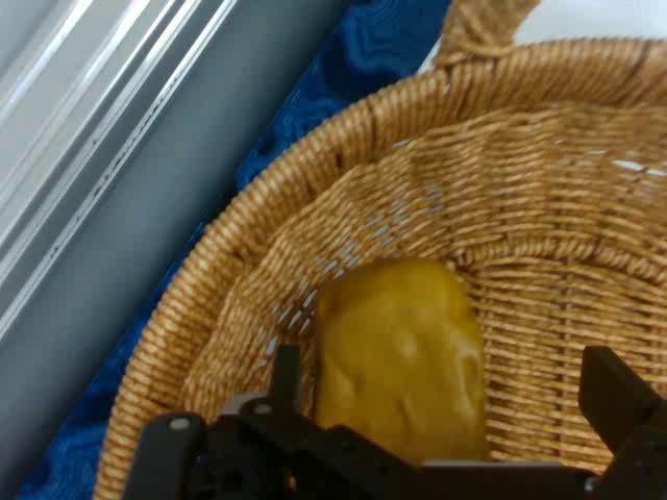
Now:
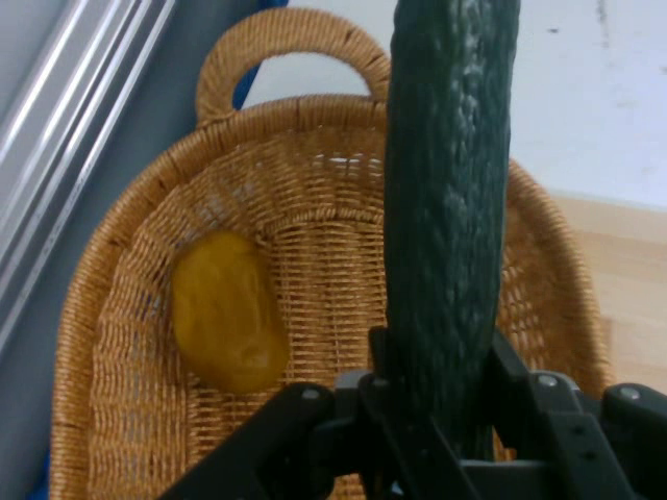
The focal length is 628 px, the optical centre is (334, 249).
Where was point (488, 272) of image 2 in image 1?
out of view
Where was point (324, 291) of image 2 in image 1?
[553, 386]
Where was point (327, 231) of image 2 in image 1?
[574, 283]
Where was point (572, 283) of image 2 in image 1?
out of view
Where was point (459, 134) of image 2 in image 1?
out of view
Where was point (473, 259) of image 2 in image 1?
out of view
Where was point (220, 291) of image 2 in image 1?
[413, 382]
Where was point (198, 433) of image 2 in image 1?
out of view
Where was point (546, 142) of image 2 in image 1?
out of view
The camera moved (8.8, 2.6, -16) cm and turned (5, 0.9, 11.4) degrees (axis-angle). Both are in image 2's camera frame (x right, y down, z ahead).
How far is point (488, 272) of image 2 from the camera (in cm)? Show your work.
In image 1: out of view, so can't triangulate
Depth by eye: about 15.1 cm
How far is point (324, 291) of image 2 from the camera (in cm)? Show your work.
In image 1: (553, 386)
Lens distortion: small
Corrected for the turn = (553, 386) rotated by (-5, -0.9, -11.4) degrees = (575, 397)
Disparity in x = 575 - 324 = 251 px
Pixels from centre = 575 - 334 = 241 px
Depth = (focal length * move right - pixels from centre * move ahead) / disparity = (628 * 8.8 - 241 * (-16)) / 251 = (5526.4 - (-3856)) / 251 = 9382.4 / 251 = 37.4 cm
